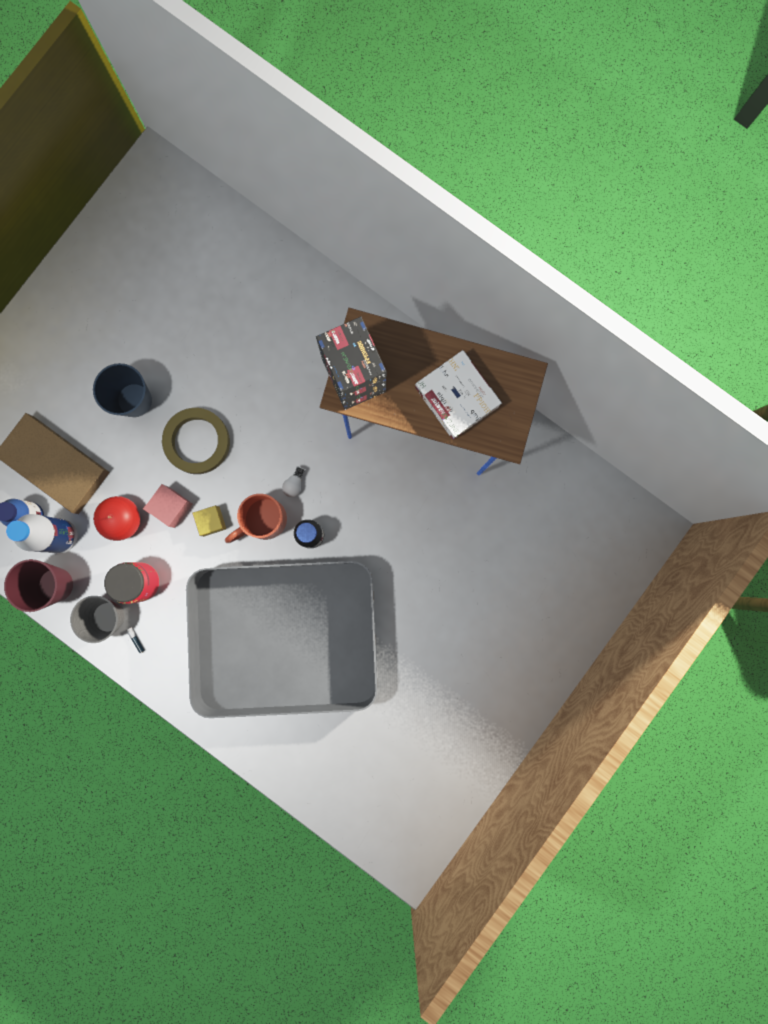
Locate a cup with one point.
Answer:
(96, 619)

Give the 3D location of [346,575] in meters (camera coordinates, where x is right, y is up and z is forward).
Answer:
(-0.062, -0.105, 1.514)

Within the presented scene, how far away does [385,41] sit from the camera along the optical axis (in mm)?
2235

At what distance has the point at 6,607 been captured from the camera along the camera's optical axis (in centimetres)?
213.9

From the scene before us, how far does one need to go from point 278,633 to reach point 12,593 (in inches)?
16.45

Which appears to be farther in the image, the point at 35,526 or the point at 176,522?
the point at 176,522

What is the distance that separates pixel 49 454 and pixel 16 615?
0.792 m

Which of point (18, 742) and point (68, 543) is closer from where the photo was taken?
point (68, 543)

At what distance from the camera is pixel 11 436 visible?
1494mm

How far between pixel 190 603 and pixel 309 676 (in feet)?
0.749

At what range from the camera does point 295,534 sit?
145.0 centimetres

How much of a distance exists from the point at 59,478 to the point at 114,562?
16.3 cm

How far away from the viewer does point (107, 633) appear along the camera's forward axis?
1.487 meters

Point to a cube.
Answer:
[168, 506]

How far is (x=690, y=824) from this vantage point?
2.111 m

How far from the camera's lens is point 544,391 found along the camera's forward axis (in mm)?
1416

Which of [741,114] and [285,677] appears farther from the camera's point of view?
[741,114]

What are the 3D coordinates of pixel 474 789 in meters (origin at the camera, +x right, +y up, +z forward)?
(0.147, -0.452, 1.494)

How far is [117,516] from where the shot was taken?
1456 mm
